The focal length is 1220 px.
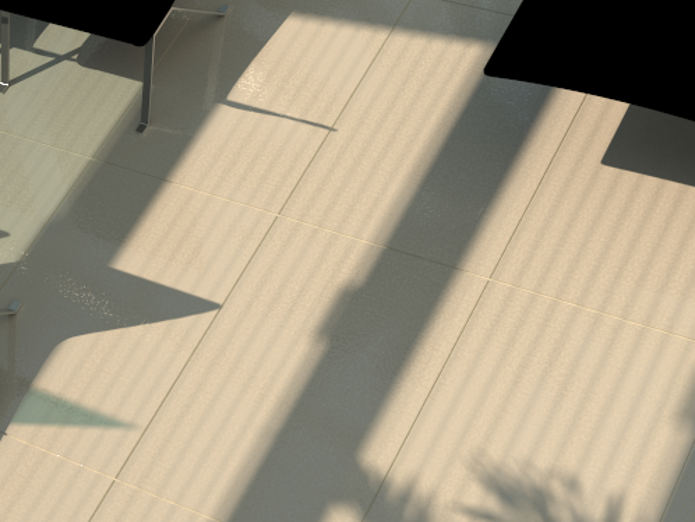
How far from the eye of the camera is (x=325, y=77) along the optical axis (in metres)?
4.78

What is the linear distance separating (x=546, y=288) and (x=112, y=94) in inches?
76.8

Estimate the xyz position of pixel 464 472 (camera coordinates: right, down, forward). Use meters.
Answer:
(0.36, 0.64, 3.68)

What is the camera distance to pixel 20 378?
4.19m

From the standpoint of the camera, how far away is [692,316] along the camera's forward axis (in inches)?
153

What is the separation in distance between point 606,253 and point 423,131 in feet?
2.81

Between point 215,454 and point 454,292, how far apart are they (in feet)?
3.14

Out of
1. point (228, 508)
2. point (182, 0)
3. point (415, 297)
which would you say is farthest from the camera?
point (182, 0)

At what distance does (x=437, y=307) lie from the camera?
4.07 m

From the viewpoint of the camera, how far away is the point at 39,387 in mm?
4156

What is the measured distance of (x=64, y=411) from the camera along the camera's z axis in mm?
4079

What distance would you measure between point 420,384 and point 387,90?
4.23 feet

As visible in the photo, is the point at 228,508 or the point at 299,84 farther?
the point at 299,84

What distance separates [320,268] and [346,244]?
13 cm

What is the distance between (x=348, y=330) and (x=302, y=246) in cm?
40

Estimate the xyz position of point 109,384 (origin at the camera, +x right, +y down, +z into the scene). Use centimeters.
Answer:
(-80, 42, 411)

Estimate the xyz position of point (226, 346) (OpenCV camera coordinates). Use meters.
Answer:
(-0.41, 0.29, 4.12)

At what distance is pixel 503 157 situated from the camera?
4.40 meters

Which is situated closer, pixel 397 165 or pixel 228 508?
pixel 228 508

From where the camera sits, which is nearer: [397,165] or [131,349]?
[131,349]

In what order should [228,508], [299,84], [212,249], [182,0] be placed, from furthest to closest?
[182,0], [299,84], [212,249], [228,508]

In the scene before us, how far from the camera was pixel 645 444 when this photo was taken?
3.63 meters

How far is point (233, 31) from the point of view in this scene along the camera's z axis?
502cm
